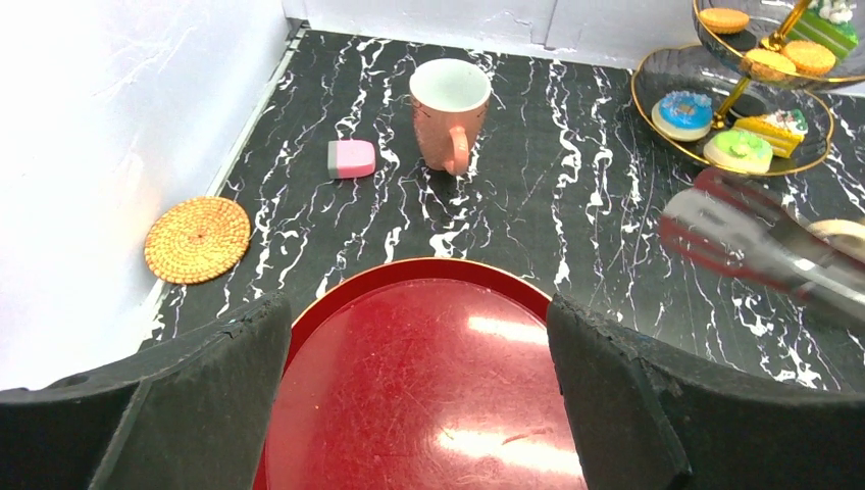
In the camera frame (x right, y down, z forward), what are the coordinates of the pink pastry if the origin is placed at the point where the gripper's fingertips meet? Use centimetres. -8.0, -12.0, 34.7
